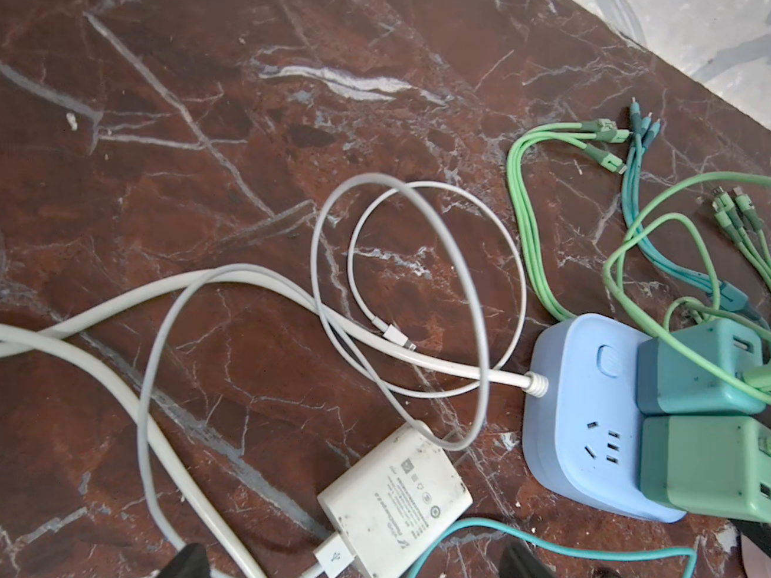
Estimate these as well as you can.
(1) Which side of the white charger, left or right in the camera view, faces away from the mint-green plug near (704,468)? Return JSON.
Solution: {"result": "left"}
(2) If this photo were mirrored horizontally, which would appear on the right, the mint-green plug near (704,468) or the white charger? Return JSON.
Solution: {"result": "the white charger"}
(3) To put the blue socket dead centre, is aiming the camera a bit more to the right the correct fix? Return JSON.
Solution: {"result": "yes"}
